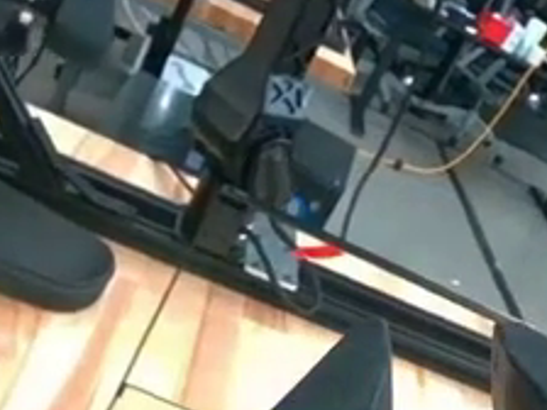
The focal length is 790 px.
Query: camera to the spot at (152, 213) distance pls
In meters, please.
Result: 0.714 m
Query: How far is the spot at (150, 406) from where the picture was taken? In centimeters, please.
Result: 45.2 cm
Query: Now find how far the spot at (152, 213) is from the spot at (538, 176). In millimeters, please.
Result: 4615 mm
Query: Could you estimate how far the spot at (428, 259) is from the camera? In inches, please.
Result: 134.3 in
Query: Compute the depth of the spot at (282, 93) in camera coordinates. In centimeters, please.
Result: 62.4 cm
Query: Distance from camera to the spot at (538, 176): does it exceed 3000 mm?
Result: Yes
